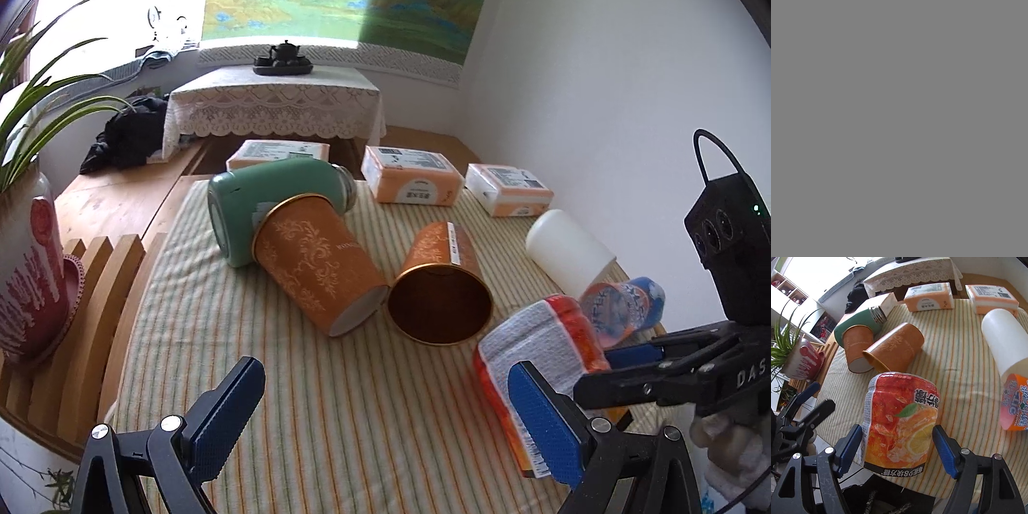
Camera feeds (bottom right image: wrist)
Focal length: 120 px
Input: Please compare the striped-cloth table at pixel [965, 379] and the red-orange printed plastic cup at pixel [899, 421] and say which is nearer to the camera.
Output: the red-orange printed plastic cup
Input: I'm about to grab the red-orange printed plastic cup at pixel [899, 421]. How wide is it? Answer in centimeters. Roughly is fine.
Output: 7 centimeters
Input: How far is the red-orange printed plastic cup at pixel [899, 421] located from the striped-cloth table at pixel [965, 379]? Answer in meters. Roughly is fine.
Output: 0.12 meters
